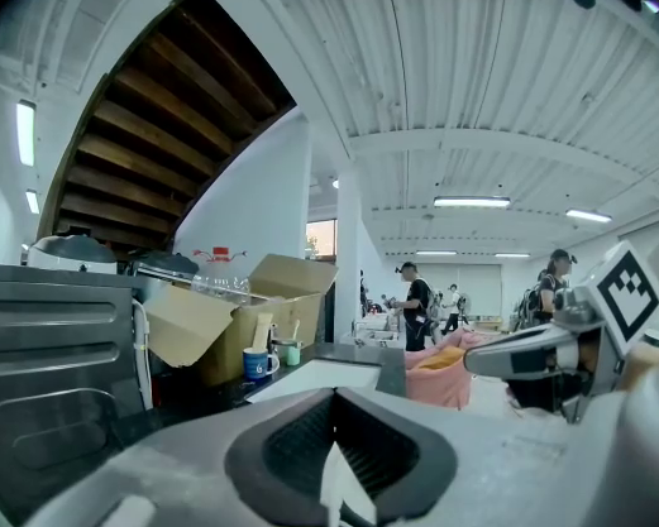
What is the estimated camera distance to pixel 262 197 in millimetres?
1531

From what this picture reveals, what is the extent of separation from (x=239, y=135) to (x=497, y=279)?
197.25 inches

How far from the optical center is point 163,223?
5.477 ft

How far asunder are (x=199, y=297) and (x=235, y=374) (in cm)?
29.9

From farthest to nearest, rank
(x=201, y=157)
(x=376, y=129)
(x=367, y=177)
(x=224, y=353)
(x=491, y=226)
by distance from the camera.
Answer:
1. (x=491, y=226)
2. (x=367, y=177)
3. (x=376, y=129)
4. (x=201, y=157)
5. (x=224, y=353)

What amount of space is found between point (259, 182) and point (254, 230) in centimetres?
44.7

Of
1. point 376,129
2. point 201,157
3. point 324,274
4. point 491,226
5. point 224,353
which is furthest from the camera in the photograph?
point 491,226

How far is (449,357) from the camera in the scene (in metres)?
1.25

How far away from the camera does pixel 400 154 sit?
7.139 ft

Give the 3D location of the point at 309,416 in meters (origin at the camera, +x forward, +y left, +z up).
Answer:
(0.071, 0.009, -0.070)

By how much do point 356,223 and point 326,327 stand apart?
1.20m

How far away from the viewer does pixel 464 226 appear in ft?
10.99

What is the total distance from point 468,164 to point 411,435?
2.98 metres

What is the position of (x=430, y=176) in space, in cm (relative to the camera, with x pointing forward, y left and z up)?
(246.1, -141.2, 126.6)

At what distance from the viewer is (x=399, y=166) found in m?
2.38

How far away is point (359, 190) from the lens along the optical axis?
2343mm

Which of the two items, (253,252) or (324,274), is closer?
(324,274)

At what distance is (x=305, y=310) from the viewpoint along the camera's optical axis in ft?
2.86

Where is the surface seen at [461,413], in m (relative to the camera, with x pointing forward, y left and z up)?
(0.055, -0.055, -0.060)

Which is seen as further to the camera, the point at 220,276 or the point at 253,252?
the point at 253,252

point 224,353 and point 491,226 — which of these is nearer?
point 224,353

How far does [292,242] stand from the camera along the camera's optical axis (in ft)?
4.46

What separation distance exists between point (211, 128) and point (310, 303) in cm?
165.7
